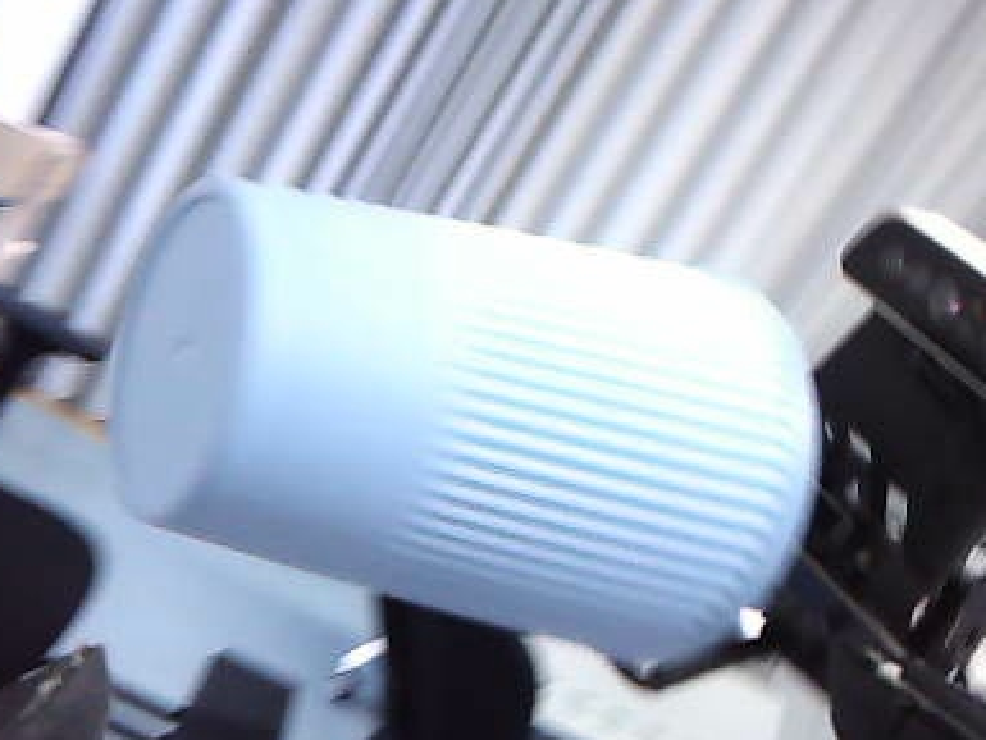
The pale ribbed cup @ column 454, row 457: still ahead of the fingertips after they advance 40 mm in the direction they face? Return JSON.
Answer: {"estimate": true}
